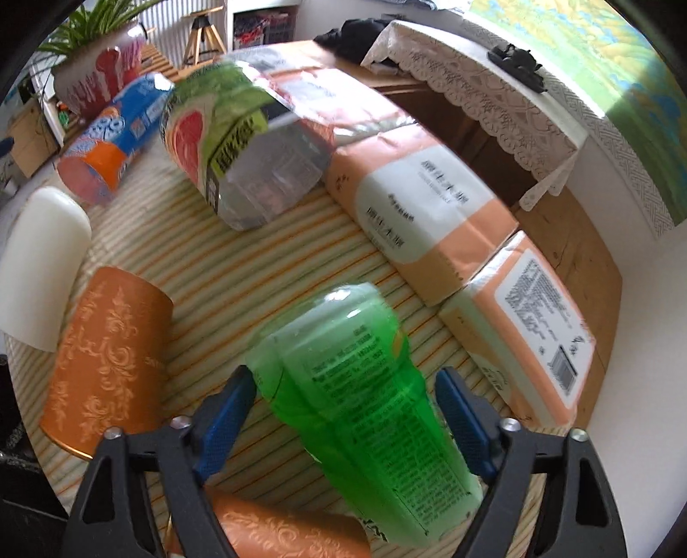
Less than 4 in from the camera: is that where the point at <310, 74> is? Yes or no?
No
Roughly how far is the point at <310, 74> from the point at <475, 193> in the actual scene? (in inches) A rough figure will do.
About 7 in
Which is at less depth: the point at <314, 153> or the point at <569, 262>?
The point at <314, 153>
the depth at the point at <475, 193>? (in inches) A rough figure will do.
About 6 in
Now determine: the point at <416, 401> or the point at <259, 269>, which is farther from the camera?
The point at <259, 269>
